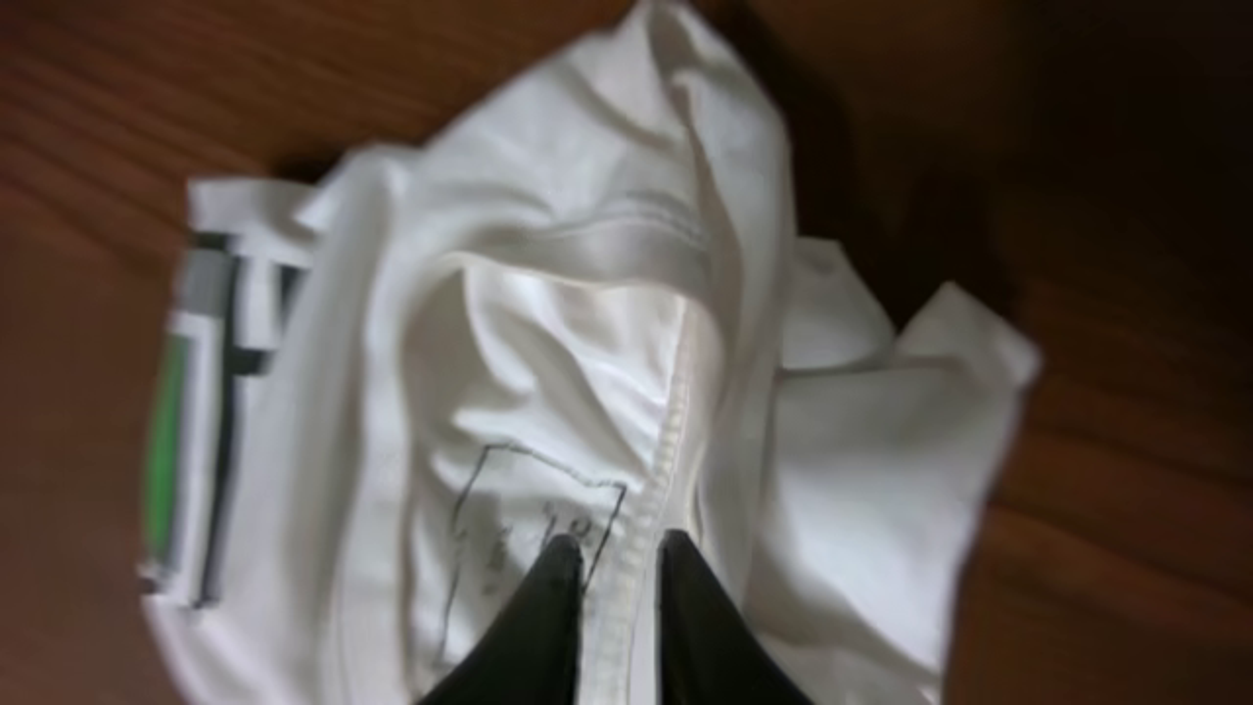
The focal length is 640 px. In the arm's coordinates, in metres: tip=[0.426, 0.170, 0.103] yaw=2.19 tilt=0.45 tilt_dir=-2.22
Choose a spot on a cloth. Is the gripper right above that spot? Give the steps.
Cloth: at (523, 339)
Spot straight below the gripper: (656, 494)
Error right in the image ≈ -0.037 m
Error up in the image ≈ 0.038 m
Image right, in the arm's axes = (cos(yaw), sin(yaw)) = (cos(2.19), sin(2.19)) = (-0.580, 0.814)
Image up, in the arm's axes = (-sin(yaw), cos(yaw)) = (-0.814, -0.580)
Move = error right * image right + error up * image up = -0.037 * (-0.580, 0.814) + 0.038 * (-0.814, -0.580) = (-0.009, -0.052) m
Goal = tip + move = (0.426, 0.170) + (-0.009, -0.052) = (0.417, 0.118) m
Distance to move = sqrt((-0.009)^2 + (-0.052)^2) = 0.053 m
Lined up (within 0.02 m)? 0.053 >= 0.02, so no
